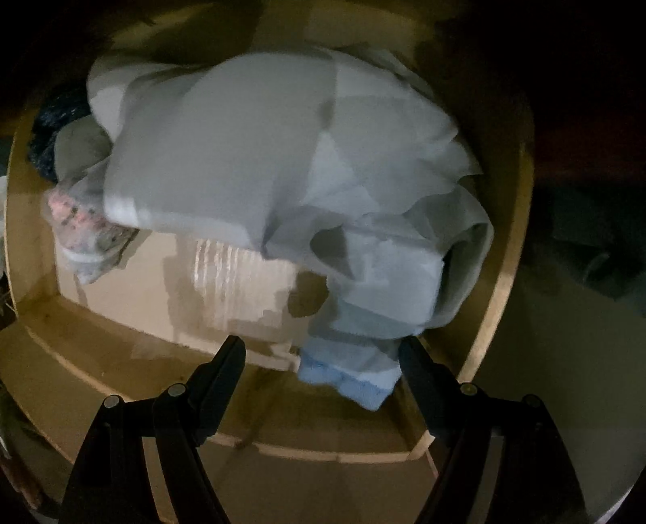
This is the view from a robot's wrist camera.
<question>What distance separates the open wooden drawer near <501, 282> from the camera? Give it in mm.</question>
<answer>87 mm</answer>
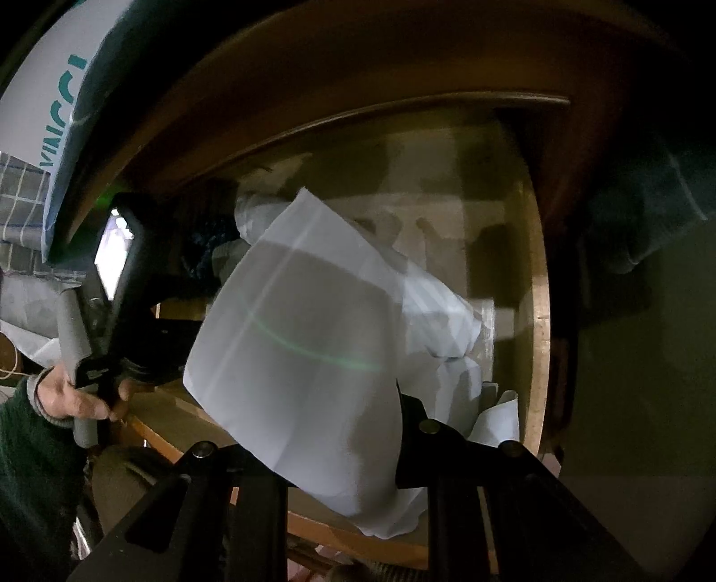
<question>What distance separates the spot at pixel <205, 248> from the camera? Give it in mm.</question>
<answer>278 mm</answer>
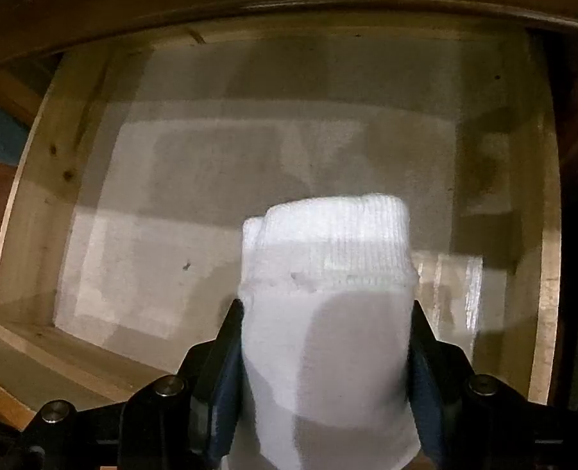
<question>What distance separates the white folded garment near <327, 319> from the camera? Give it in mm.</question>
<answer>93 mm</answer>
